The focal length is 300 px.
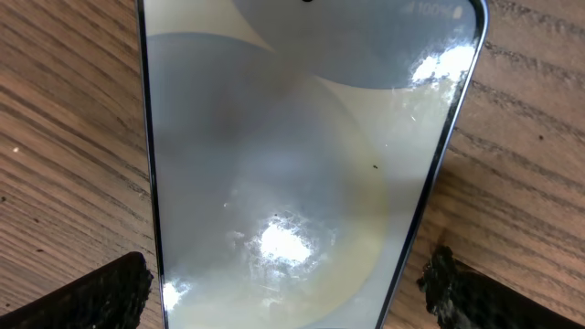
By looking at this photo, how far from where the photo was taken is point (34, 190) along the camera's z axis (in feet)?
0.32

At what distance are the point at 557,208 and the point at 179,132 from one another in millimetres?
111

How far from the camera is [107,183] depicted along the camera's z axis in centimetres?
9.4

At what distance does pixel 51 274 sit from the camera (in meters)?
0.11

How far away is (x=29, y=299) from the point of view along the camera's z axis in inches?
4.66

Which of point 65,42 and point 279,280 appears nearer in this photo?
point 65,42

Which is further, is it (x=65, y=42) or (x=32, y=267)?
(x=32, y=267)

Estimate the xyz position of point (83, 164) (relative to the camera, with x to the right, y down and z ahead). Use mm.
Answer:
(-65, 0, 91)

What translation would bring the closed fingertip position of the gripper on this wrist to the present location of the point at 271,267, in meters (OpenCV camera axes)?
(-0.006, 0.000, 0.001)

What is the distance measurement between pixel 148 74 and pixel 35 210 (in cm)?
6.7

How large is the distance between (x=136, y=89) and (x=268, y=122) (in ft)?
0.12

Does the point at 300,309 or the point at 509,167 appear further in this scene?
the point at 300,309

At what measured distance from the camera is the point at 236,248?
0.311ft

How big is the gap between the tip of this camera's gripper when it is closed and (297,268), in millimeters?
3

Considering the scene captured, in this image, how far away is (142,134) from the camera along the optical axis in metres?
0.09

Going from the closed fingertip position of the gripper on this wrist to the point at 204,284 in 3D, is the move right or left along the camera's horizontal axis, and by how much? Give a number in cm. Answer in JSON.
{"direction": "left", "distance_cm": 3.0}

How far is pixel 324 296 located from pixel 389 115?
64mm

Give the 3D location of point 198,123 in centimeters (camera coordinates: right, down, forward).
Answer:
(-2.6, -1.1, 8.1)

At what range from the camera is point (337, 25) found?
0.07 m

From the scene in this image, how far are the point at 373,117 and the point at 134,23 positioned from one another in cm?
6.5

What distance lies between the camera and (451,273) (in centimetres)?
8.7

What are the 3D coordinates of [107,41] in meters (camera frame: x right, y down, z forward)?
(-0.048, -0.032, 0.076)

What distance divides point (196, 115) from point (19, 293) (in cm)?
11.2

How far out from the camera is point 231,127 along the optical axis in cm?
8.0

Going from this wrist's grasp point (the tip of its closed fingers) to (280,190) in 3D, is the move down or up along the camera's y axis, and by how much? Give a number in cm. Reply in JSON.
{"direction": "up", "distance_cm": 2.6}
